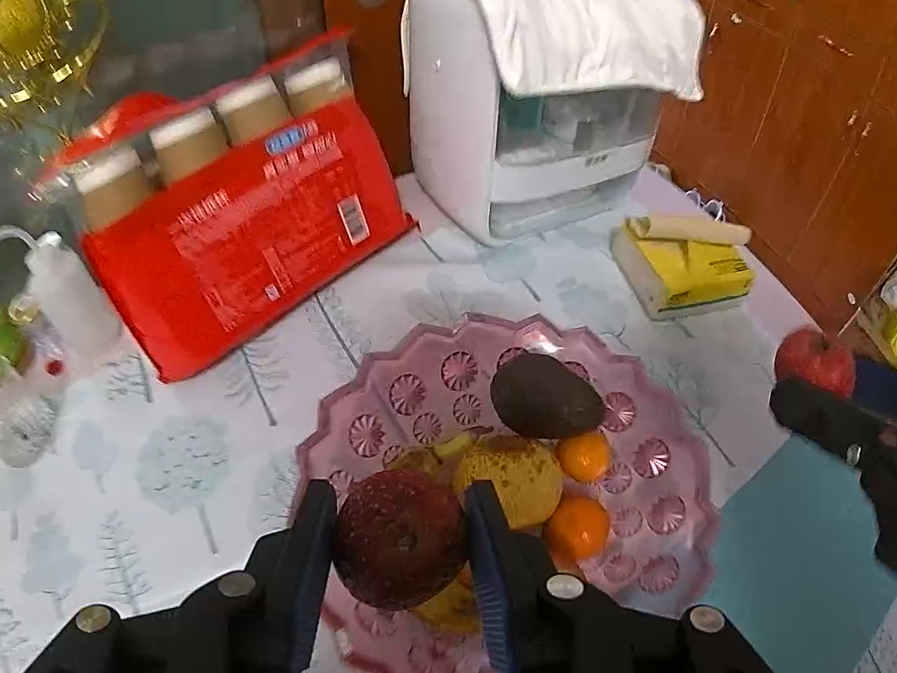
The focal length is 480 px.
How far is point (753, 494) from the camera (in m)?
0.32
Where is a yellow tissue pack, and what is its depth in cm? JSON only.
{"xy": [676, 278], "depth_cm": 39.4}
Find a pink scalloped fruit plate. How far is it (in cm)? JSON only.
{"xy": [423, 391], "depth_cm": 35.0}
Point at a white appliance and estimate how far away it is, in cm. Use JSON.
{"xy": [541, 56], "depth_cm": 28.9}
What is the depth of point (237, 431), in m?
0.38
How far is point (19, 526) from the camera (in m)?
0.33
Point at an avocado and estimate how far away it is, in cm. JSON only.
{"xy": [541, 398], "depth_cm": 29.8}
